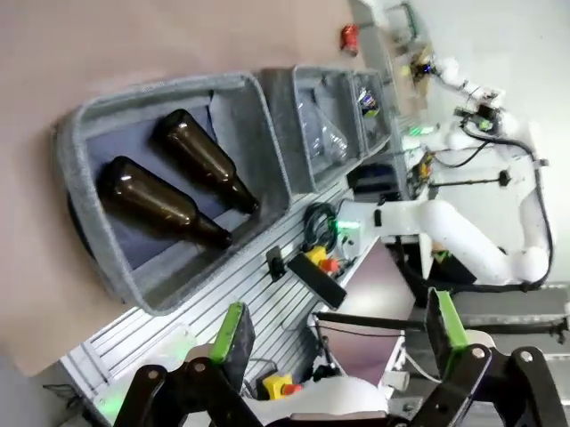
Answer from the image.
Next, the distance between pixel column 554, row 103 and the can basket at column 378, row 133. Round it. Looks like 301 centimetres.
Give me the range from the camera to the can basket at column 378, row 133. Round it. Around 101 centimetres.
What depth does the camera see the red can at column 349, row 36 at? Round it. The camera is 89 centimetres from the red can at column 349, row 36.
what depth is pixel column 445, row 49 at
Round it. I'd estimate 284 centimetres.
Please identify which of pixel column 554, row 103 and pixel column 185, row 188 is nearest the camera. Pixel column 185, row 188 is closer to the camera.
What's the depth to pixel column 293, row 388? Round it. Maybe 75 centimetres.
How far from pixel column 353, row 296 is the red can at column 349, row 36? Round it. Approximately 84 centimetres.
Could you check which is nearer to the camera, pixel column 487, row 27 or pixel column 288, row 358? It's pixel column 288, row 358.
